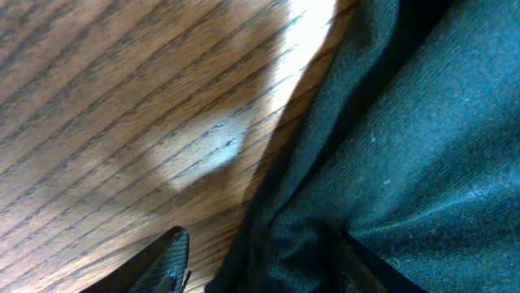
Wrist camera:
lateral correction for the cloth at pixel (396,173): right
wrist frame vert delta from the gripper's centerline to the cloth at pixel (396,173): up by 23 mm
the cloth at pixel (396,173) depth (from camera): 93 mm
